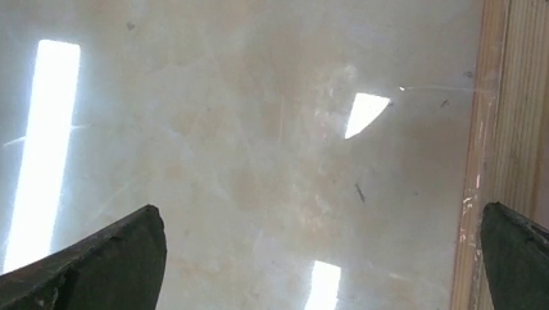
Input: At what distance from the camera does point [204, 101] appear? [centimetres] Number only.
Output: 23.1
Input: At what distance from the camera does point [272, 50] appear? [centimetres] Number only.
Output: 20.7
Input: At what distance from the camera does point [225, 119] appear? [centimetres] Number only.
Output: 22.5
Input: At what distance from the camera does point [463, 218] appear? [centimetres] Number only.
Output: 17.3
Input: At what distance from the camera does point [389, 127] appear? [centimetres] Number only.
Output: 18.4
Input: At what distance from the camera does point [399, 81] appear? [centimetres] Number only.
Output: 17.9
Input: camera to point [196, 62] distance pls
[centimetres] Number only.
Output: 23.0
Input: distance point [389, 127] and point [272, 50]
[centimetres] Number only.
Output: 5.4
